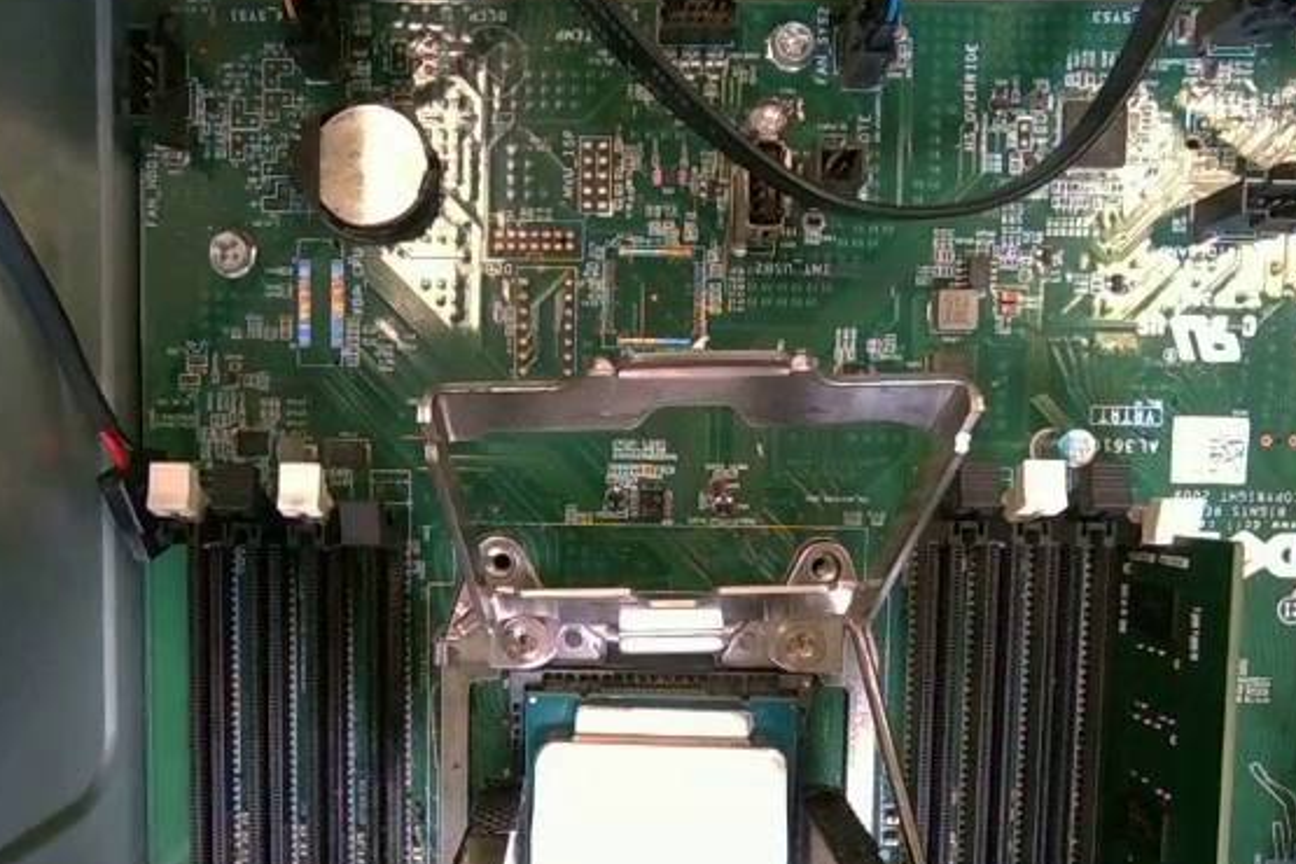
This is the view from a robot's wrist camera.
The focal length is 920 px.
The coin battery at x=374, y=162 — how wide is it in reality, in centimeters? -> approximately 2.1 centimeters
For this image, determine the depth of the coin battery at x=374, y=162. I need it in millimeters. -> approximately 151 millimeters
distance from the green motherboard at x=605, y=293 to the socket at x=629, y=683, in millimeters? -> approximately 66 millimeters
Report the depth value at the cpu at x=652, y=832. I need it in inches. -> approximately 6.0 inches
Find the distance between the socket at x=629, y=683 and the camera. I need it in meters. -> approximately 0.156 meters
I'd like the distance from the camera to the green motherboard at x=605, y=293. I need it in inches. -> approximately 6.2 inches
